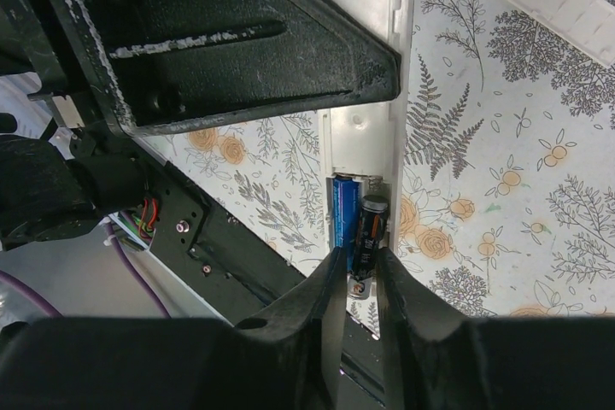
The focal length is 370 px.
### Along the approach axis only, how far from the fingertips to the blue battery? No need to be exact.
1 cm

